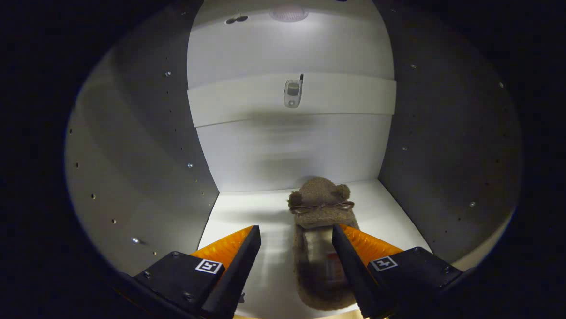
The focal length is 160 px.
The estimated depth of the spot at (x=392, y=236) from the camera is 15.9 cm.
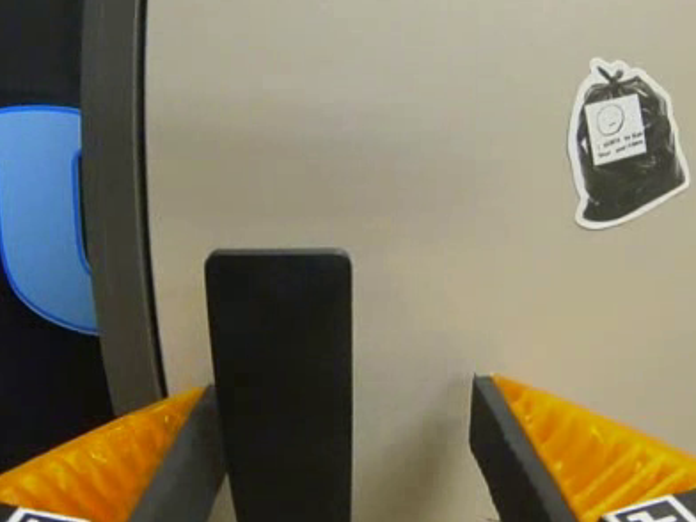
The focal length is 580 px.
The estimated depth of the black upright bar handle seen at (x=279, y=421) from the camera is 13.5 cm.
